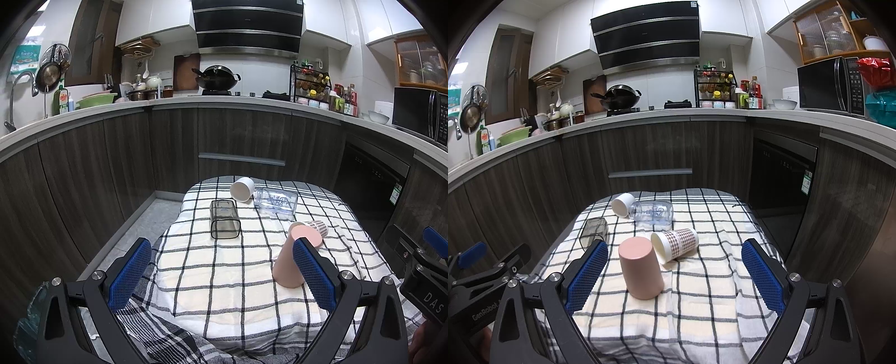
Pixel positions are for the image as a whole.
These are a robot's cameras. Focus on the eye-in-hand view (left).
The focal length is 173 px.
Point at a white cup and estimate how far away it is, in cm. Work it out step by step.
Position in the image: (242, 188)
Opposite edges: (236, 181), (250, 198)
Size in pixels = sqrt((250 - 236)^2 + (198 - 181)^2) = 22 px
Real size: about 6.9 cm
Depth = focal length * real size / size in pixels = 173 * 6.9 / 22 = 54.3 cm
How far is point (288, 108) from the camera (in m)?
0.923
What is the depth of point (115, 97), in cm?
115.4
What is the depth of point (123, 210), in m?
0.981
